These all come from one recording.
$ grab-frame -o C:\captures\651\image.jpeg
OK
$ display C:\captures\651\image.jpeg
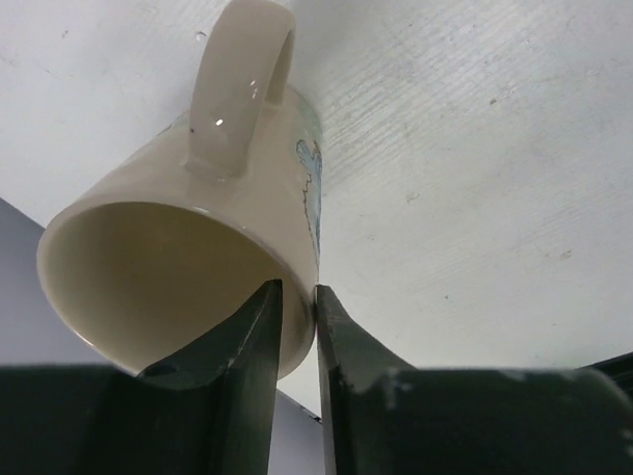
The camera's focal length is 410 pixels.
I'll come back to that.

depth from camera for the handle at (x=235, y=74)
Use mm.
108
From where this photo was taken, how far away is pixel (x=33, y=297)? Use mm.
319
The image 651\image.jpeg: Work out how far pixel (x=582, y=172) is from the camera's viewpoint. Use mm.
244
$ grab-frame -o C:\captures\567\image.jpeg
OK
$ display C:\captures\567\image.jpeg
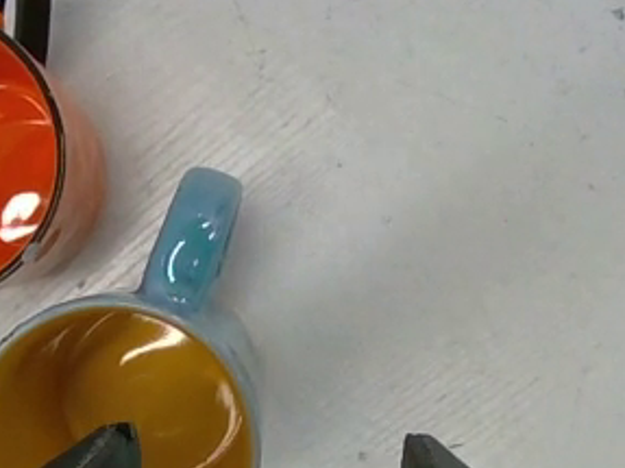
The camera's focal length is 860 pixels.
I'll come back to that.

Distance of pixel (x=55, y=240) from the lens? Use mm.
279
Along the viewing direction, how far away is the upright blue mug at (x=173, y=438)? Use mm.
337
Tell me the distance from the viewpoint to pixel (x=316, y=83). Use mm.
348
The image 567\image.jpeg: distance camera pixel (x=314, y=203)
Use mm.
347
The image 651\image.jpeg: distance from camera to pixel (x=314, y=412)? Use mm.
450
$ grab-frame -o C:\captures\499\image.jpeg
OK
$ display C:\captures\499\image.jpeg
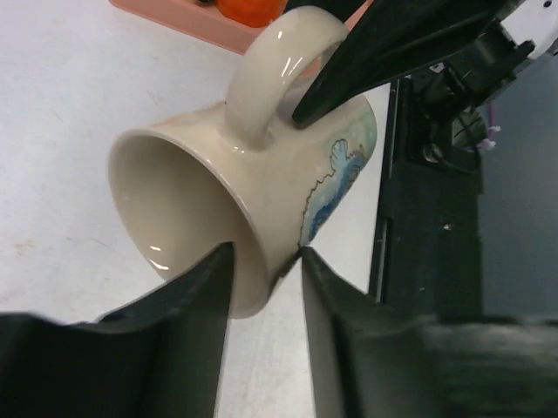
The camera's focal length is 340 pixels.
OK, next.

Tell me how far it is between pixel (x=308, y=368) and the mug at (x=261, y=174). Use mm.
282
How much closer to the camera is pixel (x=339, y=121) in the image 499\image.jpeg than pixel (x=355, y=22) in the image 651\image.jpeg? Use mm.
35
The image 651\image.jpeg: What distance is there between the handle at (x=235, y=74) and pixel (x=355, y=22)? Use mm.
121
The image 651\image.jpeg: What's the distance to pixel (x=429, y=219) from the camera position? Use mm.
272
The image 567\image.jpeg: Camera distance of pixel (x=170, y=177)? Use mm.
344
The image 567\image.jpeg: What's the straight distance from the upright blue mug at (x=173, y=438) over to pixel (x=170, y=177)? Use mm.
104
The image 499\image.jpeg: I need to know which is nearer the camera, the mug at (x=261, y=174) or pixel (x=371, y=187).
mug at (x=261, y=174)
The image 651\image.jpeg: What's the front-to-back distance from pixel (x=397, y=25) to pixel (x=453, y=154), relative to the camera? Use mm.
40
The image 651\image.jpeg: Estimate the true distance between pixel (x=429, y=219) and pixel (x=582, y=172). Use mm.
92
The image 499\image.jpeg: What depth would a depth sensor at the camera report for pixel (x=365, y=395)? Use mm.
51
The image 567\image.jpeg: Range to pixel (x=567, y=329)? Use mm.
351
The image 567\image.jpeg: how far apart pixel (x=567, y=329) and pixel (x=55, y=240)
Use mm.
205
